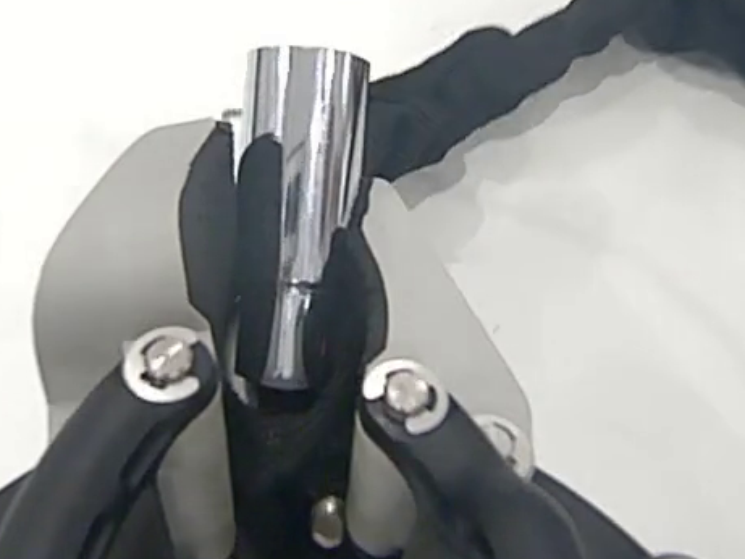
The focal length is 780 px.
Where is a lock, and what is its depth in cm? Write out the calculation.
Pixel: (311, 126)
Opposite edges: (282, 388), (309, 46)
Apparent size = √((309 − 282)² + (388 − 46)²) = 343 px
True size ≈ 5.3 cm
Depth = focal length × true size / apparent size = 780 × 5.3 / 343 = 12.1 cm
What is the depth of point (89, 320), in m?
0.099
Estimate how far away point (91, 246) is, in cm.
10.2
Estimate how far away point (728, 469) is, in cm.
14.7
